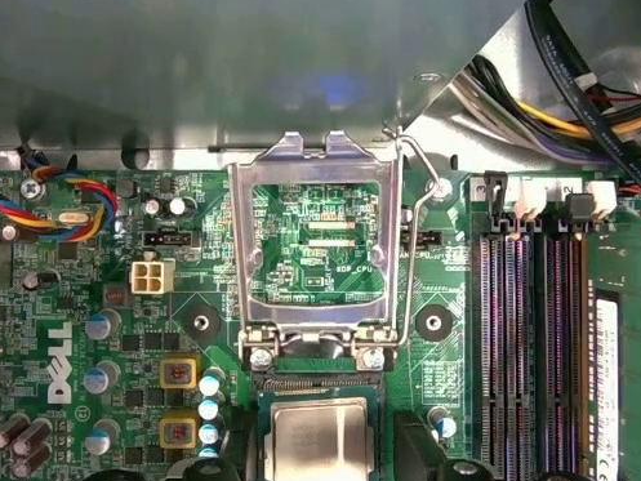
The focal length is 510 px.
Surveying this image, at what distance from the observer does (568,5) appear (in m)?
0.182

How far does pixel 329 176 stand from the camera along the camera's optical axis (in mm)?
143

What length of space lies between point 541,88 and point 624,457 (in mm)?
118

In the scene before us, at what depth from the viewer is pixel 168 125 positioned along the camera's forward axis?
139mm

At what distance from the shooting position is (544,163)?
179mm

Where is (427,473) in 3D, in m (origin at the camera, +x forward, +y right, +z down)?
(0.116, 0.024, 0.052)

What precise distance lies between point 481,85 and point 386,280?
6.5 cm

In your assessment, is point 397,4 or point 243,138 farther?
point 243,138

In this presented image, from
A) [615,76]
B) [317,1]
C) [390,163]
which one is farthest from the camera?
[615,76]

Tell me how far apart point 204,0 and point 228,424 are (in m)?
0.134

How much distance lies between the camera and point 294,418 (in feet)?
0.511

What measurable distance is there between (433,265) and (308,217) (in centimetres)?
4.4

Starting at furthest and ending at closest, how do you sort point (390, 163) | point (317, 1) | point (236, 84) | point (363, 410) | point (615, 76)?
point (615, 76)
point (363, 410)
point (390, 163)
point (236, 84)
point (317, 1)

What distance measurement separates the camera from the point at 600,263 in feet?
0.505

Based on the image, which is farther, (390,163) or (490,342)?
(490,342)

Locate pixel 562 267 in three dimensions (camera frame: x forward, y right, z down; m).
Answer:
(0.164, 0.076, 0.008)

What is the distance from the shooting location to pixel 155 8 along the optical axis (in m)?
0.068

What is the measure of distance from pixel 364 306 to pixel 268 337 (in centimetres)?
3.2

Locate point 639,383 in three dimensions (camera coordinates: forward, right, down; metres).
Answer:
(0.137, 0.083, 0.038)

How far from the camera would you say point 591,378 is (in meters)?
0.156

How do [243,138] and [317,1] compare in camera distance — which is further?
[243,138]

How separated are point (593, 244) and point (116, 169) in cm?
15.3

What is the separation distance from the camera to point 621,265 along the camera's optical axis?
14.5 centimetres
